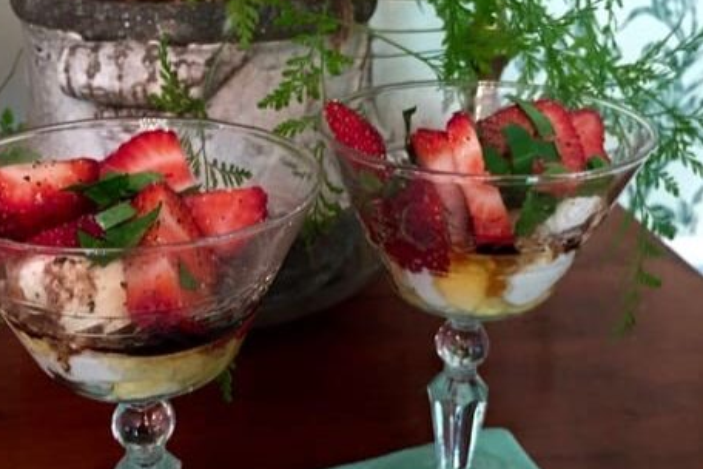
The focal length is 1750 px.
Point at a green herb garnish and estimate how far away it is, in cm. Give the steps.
Location: (116, 187)
Edges: (68, 190), (162, 176)
Size in pixels = sqrt((162 - 68)**2 + (190 - 176)**2) = 95 px
Actual size ~ 2.5 cm
Distance = focal length * actual size / size in pixels = 1750 * 2.5 / 95 = 46.1 cm
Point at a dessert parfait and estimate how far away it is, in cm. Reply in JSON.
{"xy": [121, 264], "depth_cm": 43.1}
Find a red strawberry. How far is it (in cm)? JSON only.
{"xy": [23, 196], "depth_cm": 46.4}
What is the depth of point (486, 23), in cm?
54.4
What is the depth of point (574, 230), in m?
0.497
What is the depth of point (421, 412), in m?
0.563
